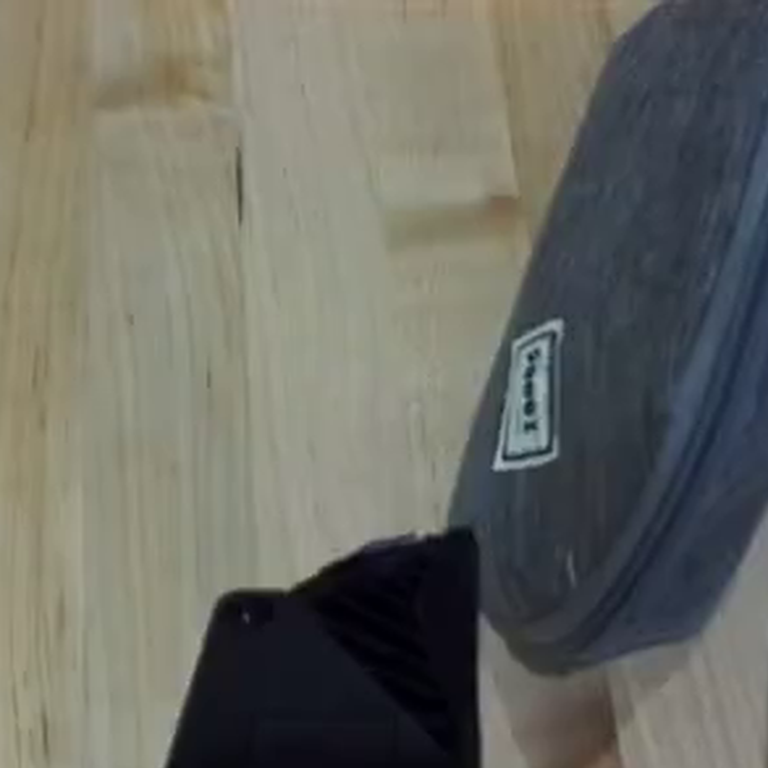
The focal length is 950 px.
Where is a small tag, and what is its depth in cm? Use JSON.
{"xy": [528, 446], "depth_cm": 22.9}
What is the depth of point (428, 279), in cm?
30.0
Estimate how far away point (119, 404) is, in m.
0.275
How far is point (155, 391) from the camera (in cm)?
27.7
